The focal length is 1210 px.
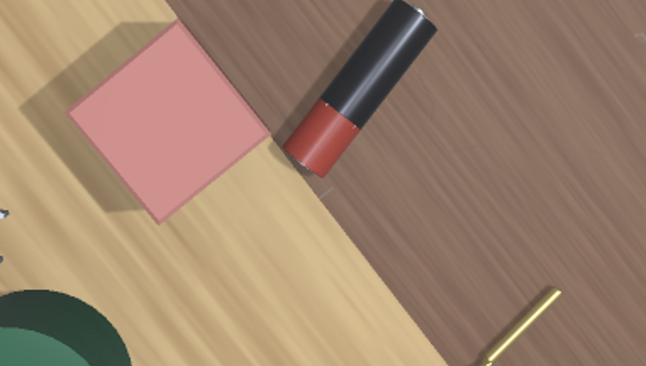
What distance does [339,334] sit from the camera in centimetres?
34.1

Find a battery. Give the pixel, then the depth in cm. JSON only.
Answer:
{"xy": [360, 87], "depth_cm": 32.1}

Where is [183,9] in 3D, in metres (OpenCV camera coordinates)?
(-0.038, -0.047, 0.330)

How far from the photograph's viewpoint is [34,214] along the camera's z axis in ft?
1.09

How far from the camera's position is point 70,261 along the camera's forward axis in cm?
33.3

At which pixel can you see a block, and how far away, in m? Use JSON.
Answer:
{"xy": [168, 121], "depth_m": 0.295}

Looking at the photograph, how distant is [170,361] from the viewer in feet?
1.11

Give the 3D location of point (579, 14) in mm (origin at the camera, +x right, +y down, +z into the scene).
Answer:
(69, -46, 337)

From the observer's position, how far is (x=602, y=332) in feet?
1.14

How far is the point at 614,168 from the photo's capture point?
1.124 ft

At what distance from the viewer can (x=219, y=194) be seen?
33.4cm

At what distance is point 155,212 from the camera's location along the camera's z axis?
0.976 ft
